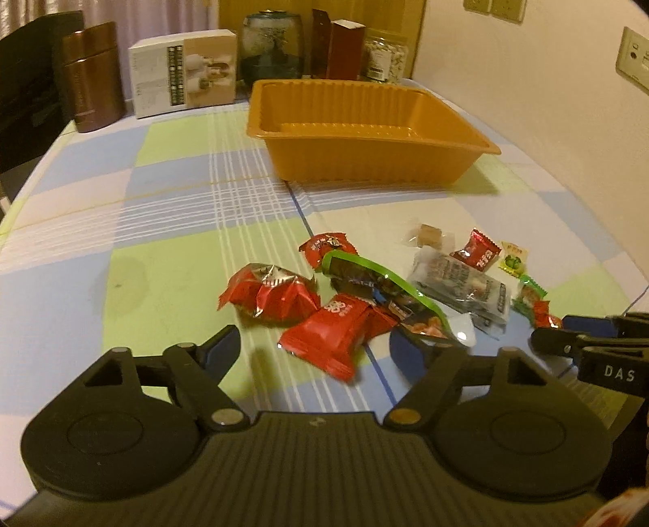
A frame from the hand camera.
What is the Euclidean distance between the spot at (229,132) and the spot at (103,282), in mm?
About 282 millimetres.
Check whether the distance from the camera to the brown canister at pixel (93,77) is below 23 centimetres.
no
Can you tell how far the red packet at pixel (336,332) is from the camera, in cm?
The depth is 16.9 centimetres.
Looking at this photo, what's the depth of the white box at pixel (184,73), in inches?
I'd estimate 16.1 inches.
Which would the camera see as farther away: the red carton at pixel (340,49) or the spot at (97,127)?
The red carton at pixel (340,49), I'd say.
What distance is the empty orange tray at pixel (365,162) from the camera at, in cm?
Depth: 29.3 centimetres.
